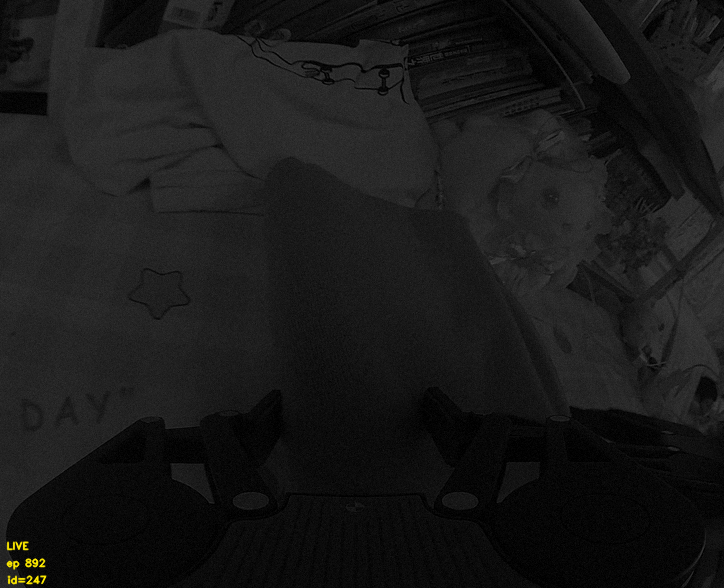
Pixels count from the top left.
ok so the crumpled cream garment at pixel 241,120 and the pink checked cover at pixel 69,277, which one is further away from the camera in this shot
The crumpled cream garment, I'd say.

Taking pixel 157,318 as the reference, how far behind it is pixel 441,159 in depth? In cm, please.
About 14 cm.

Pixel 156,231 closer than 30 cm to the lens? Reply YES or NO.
YES.

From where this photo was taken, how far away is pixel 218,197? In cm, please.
It's roughly 23 cm from the lens.

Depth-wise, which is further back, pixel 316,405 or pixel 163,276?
It would be pixel 163,276.

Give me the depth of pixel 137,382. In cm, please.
The depth is 14 cm.

